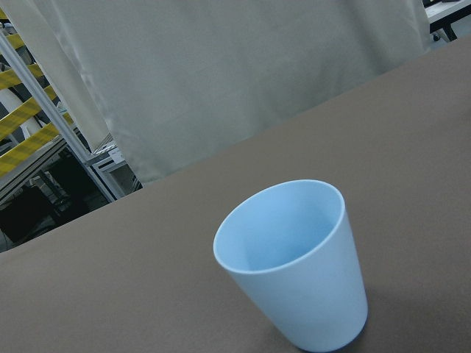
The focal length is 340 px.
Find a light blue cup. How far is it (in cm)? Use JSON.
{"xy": [285, 245], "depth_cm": 23.0}
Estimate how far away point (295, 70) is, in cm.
108.6
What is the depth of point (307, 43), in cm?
105.5
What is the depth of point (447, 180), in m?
0.27
